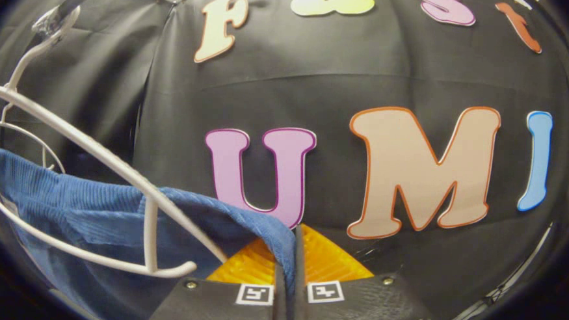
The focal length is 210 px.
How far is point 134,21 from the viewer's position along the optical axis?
0.482 m

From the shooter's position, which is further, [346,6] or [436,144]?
[346,6]

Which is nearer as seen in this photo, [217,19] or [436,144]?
[436,144]

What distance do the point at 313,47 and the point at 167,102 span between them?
1.611ft

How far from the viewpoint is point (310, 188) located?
1.381 feet

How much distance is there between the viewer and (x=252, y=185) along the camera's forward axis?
0.479 meters

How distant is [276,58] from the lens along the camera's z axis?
0.437 m

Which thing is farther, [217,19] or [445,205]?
[217,19]

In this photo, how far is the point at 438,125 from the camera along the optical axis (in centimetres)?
32.1

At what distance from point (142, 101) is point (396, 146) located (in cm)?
78.8

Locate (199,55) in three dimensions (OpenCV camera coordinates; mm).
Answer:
(-278, -372, 539)

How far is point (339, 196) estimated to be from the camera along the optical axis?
0.397 metres

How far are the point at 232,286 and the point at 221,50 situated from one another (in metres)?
0.632

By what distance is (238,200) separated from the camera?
49.5 cm

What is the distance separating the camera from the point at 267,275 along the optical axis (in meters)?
0.084

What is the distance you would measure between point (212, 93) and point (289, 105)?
9.04 inches

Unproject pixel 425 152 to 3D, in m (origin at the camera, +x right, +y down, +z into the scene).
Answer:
(0.266, -0.009, 0.324)

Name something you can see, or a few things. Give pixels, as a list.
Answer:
- white hanger (92, 145)
- blue garment (84, 213)
